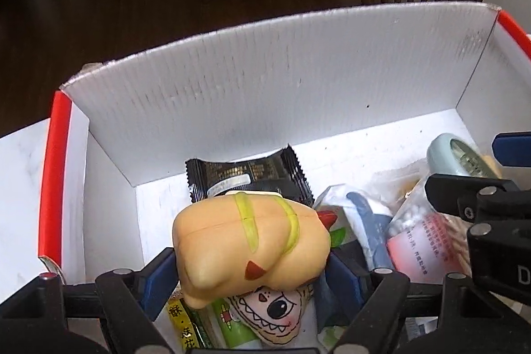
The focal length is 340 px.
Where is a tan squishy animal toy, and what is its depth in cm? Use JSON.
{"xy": [242, 242], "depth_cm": 12.5}
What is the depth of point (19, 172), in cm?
26.9
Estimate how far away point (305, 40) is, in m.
0.172
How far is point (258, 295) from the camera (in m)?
0.164
